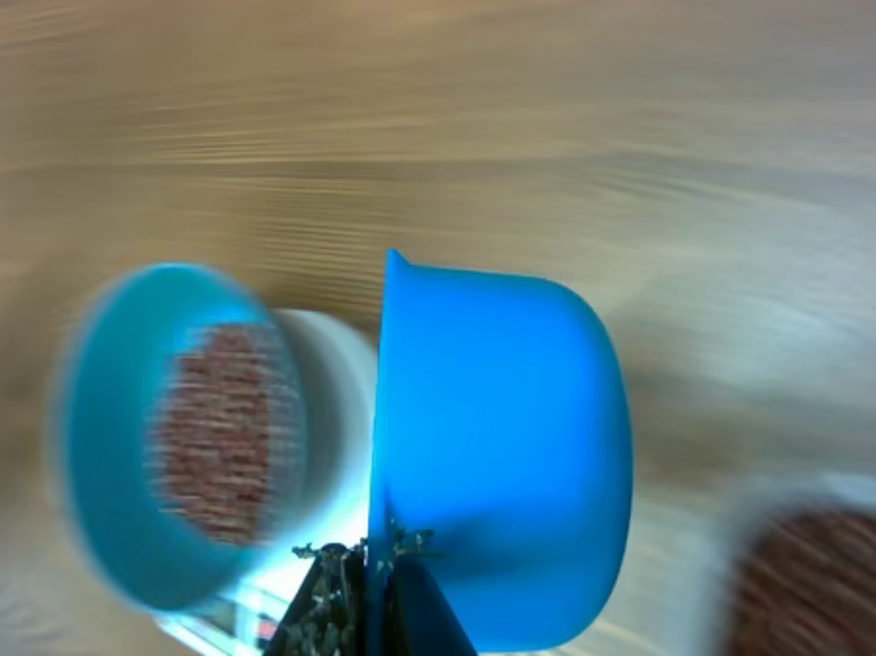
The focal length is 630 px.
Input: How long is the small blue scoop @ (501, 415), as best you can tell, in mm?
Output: 69 mm
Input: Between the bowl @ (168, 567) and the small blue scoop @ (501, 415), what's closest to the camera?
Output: the small blue scoop
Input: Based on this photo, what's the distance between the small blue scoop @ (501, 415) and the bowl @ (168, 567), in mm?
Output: 286 mm
